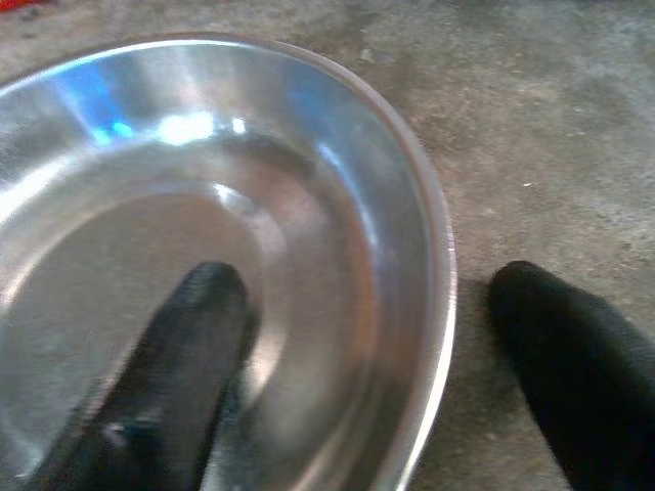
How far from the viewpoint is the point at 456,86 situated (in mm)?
159

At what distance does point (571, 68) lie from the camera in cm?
15.6

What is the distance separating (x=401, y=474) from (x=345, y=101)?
0.094m

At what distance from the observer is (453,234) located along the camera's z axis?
121 mm

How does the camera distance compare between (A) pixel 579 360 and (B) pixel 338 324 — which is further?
(B) pixel 338 324

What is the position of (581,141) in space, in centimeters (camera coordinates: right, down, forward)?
(8.3, -3.2, 13.6)

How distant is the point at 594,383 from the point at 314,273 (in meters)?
0.072

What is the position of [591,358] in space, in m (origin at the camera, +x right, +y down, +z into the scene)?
(0.041, 0.019, 0.065)

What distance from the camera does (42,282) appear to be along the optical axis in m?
0.129

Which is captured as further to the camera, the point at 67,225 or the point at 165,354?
the point at 67,225

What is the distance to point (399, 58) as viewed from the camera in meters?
0.173

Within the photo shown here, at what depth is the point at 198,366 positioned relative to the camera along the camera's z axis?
68 millimetres

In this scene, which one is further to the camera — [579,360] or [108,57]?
[108,57]

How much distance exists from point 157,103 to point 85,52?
0.087 ft

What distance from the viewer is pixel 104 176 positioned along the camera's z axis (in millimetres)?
148

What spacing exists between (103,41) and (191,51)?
11.4 centimetres

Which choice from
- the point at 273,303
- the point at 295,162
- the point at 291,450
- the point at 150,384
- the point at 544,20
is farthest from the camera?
the point at 544,20

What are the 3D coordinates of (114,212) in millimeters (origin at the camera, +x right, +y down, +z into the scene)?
(-74, -9, 143)

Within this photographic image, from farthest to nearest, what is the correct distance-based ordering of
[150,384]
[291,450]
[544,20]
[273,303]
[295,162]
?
[544,20], [295,162], [273,303], [291,450], [150,384]

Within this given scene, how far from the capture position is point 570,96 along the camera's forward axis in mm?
148

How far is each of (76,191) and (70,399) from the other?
74 millimetres

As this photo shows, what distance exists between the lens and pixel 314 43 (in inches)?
7.39
